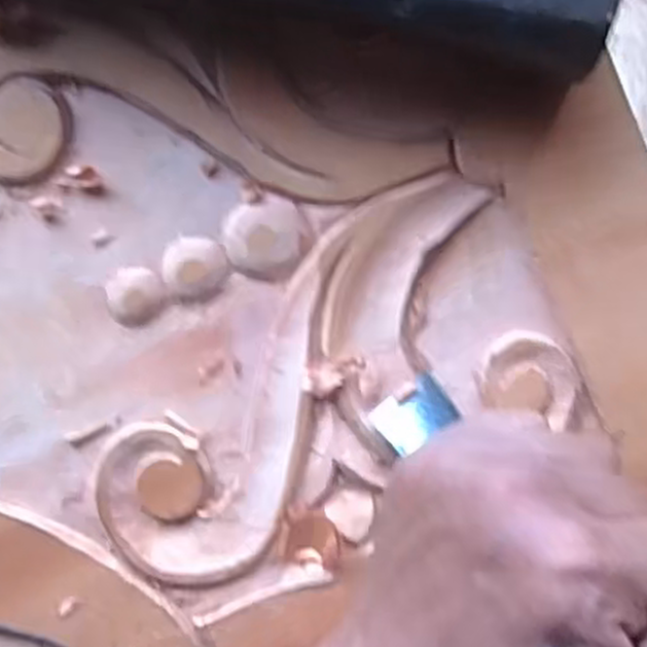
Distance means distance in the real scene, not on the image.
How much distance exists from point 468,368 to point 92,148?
0.509ft

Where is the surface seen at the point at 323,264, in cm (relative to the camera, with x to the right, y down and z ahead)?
(0.0, -2.1, 28.8)

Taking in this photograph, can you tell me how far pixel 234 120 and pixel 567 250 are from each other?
12.4cm

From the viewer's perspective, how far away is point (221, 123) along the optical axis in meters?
0.283

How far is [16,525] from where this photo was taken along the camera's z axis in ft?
0.997

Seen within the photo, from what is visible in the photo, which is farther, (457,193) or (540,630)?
(457,193)

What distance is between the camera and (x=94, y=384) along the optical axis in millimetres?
300

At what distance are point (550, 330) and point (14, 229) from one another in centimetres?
19.4

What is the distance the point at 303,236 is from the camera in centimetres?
28.6

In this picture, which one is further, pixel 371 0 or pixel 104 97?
pixel 104 97

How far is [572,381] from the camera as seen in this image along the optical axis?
0.290m

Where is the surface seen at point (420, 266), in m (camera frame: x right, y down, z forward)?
(0.034, -0.020, 0.287)

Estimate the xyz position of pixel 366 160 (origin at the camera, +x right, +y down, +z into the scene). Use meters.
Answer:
(0.015, -0.057, 0.282)

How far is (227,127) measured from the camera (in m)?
0.283

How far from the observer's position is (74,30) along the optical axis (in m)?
0.277

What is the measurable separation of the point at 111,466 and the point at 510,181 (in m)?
0.176

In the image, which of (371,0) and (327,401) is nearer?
(371,0)

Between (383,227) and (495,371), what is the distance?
6.4 cm

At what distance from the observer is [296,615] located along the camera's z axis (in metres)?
0.310

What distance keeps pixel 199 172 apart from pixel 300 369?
0.258ft

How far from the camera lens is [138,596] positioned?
30.9cm
